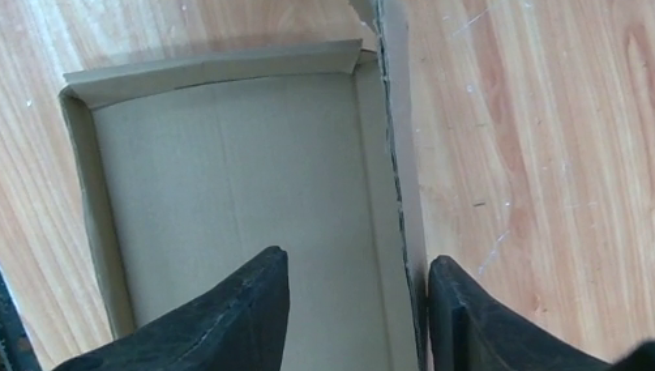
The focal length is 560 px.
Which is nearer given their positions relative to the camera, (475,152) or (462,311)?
(462,311)

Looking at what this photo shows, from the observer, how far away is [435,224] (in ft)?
1.007

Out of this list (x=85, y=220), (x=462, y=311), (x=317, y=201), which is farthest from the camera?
(x=317, y=201)

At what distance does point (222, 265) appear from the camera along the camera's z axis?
29.2 cm

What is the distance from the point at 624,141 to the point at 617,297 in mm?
96

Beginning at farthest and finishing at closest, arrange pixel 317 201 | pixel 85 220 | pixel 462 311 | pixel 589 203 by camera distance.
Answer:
pixel 589 203
pixel 317 201
pixel 85 220
pixel 462 311

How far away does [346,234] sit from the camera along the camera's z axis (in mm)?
300

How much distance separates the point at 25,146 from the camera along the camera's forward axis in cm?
27.2

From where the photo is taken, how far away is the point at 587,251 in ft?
1.062

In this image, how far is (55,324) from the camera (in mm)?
283

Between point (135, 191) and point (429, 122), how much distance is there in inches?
6.06

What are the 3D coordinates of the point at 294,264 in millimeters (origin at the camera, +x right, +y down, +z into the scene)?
(-17, 42, 297)

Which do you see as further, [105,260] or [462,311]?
[105,260]

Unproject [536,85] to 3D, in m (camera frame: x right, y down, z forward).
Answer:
(0.119, -0.056, 0.307)

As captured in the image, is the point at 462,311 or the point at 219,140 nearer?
the point at 462,311

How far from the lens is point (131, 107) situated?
277 mm

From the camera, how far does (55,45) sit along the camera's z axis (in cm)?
26.9

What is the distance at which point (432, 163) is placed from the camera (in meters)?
0.303

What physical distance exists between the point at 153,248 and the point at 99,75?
86 mm

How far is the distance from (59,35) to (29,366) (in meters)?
0.160

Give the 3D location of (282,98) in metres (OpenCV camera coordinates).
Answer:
(-0.022, -0.044, 0.287)

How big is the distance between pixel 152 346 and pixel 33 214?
0.728 feet
